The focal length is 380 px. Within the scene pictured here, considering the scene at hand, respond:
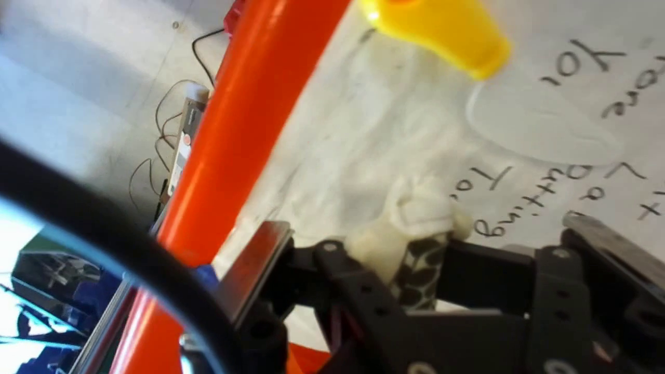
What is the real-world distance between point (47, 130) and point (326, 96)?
4.736 ft

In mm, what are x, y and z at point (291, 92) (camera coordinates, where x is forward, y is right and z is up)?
(152, -17, 38)

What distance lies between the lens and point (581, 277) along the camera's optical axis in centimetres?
10.7

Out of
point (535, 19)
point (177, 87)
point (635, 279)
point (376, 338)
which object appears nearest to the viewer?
point (376, 338)

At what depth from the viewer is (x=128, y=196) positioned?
1.382 meters

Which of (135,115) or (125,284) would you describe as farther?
(135,115)

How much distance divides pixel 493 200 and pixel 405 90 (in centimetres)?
6.8

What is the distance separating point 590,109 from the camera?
150 millimetres

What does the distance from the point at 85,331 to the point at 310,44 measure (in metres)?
0.730

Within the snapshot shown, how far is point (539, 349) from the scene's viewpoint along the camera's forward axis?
0.240 feet

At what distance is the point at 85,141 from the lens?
126.7 cm

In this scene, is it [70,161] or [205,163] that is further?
[70,161]

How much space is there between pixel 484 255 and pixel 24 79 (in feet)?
4.846

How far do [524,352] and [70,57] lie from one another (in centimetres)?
140.0

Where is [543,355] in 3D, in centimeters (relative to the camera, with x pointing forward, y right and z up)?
(7.2, 4.0, -3.2)

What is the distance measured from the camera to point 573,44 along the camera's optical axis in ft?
0.446

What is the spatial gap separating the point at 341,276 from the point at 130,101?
4.284 feet

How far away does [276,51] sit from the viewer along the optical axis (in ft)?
0.474

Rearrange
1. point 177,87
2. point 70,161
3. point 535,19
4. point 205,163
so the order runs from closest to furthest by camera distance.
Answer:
point 535,19
point 205,163
point 177,87
point 70,161

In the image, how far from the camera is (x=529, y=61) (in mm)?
139

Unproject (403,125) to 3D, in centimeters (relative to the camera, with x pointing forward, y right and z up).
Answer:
(15.4, 2.8, 2.5)

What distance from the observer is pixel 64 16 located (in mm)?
1071
